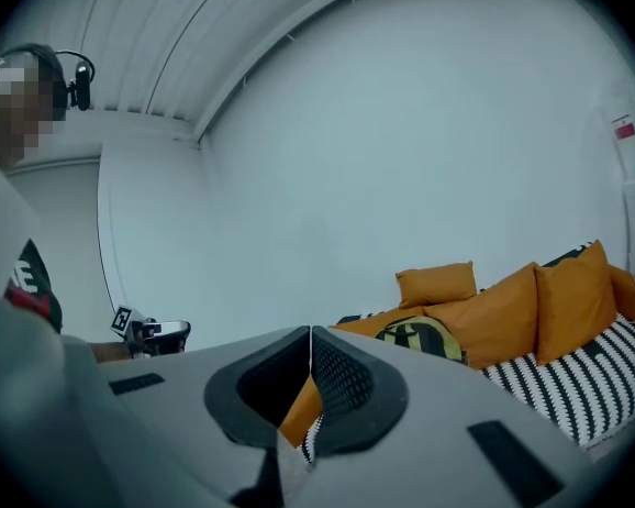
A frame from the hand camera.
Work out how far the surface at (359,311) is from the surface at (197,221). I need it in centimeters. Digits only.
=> 161.4
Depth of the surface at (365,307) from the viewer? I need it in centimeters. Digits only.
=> 96.3
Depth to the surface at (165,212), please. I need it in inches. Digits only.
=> 45.3
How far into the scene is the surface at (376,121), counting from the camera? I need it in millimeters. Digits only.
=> 749
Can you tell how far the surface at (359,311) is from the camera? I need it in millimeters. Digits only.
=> 982
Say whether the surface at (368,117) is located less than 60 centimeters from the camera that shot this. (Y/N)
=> N
